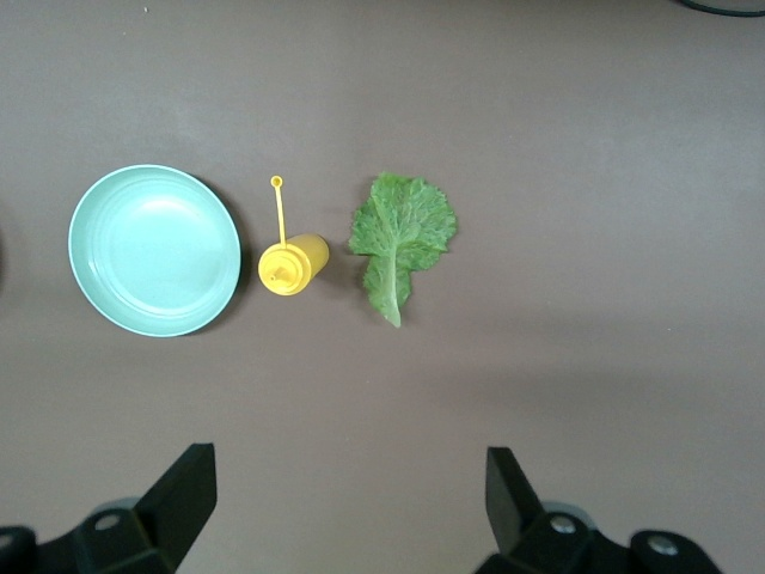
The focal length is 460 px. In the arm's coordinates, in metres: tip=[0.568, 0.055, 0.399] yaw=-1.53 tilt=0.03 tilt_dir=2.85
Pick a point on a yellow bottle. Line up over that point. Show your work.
Yellow bottle: pixel (288, 266)
Spot straight below the gripper: (376, 293)
Offset right in the image ≈ -0.072 m
Offset up in the image ≈ 0.045 m
Image right, in the arm's axes = (cos(yaw), sin(yaw)) = (cos(-1.53), sin(-1.53)) = (0.041, -0.999)
Image up, in the arm's axes = (-sin(yaw), cos(yaw)) = (0.999, 0.041)
Move = offset right × image right + offset up × image up = -0.072 × (0.041, -0.999) + 0.045 × (0.999, 0.041) = (0.042, 0.074) m
Goal = tip + move = (0.568, 0.055) + (0.042, 0.074) = (0.610, 0.129) m
Length of the move = √(0.042² + 0.074²) = 0.085 m
Lined up before moving (within 0.02 m)? 0.085 ≥ 0.02, so no
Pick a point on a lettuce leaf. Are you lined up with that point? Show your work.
Lettuce leaf: pixel (404, 226)
Spot straight below the gripper: (376, 293)
Offset right in the image ≈ 0.034 m
Offset up in the image ≈ 0.076 m
Image right, in the arm's axes = (cos(yaw), sin(yaw)) = (cos(-1.53), sin(-1.53)) = (0.041, -0.999)
Image up, in the arm's axes = (-sin(yaw), cos(yaw)) = (0.999, 0.041)
Move = offset right × image right + offset up × image up = 0.034 × (0.041, -0.999) + 0.076 × (0.999, 0.041) = (0.077, -0.031) m
Goal = tip + move = (0.568, 0.055) + (0.077, -0.031) = (0.645, 0.024) m
Length of the move = √(0.077² + (-0.031)²) = 0.083 m
Lined up (within 0.02 m)? 0.083 ≥ 0.02, so no
